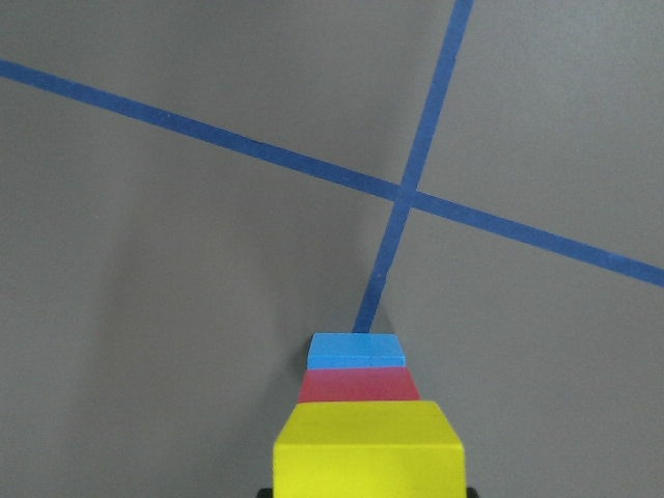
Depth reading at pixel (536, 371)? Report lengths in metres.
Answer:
0.285 m
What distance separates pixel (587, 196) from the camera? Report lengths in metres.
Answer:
0.278 m
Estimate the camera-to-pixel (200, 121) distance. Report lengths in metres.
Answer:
0.282 m
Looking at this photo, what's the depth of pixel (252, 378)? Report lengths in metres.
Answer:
0.291 m
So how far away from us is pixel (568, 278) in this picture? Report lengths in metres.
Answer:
0.281 m
